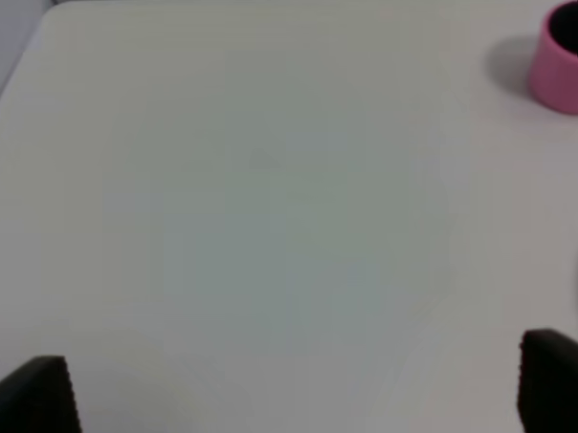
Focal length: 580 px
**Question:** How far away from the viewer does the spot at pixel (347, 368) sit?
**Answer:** 33.2 centimetres

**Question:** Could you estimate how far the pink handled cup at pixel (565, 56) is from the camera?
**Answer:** 41.0 centimetres

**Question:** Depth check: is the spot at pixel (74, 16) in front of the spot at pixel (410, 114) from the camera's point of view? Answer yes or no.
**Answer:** no

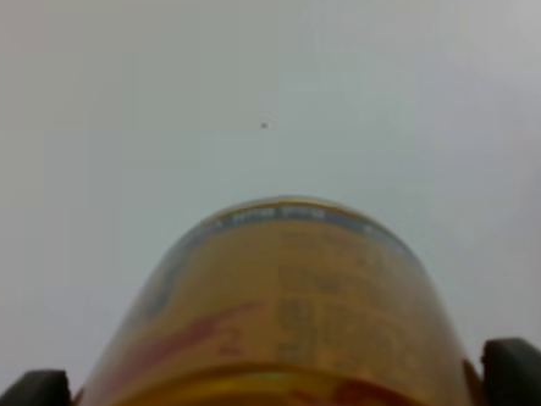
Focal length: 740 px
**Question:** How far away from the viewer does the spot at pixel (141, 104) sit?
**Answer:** 38.1 centimetres

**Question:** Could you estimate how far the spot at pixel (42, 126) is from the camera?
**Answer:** 39.1 centimetres

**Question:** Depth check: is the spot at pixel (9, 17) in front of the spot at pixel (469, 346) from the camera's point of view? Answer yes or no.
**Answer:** no

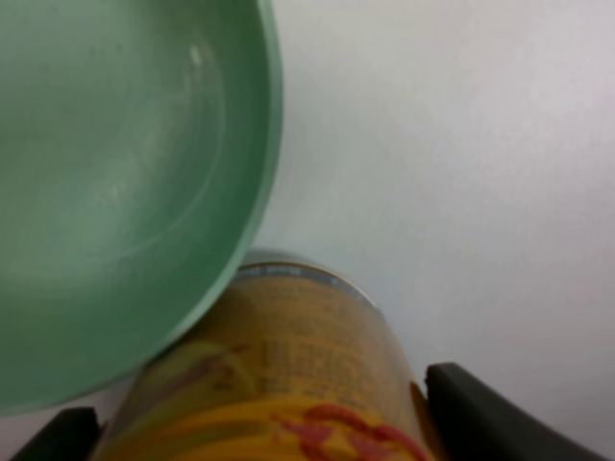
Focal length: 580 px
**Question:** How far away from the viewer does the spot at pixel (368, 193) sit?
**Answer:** 15.8 centimetres

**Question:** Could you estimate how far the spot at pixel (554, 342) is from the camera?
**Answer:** 16.9 centimetres

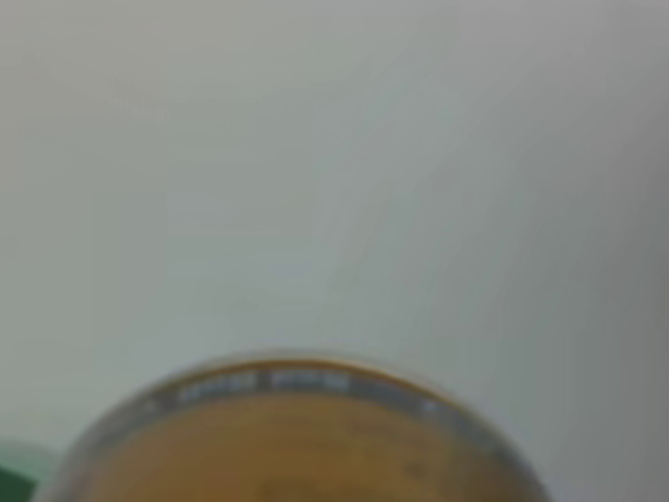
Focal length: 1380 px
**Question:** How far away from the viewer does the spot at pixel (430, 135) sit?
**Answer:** 27.8 centimetres

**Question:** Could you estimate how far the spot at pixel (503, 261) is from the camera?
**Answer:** 27.8 centimetres

